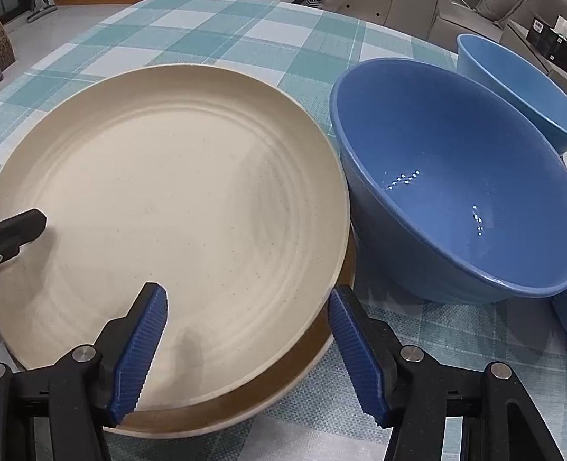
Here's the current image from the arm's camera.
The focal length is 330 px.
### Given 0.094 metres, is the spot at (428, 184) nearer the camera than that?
no

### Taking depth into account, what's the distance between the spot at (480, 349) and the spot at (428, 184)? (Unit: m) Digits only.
0.118

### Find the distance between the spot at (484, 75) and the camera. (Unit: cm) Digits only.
20.6

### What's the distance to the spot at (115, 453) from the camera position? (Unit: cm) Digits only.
11.5

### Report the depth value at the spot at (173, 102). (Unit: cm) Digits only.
19.5

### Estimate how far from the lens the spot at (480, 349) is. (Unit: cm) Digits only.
17.0

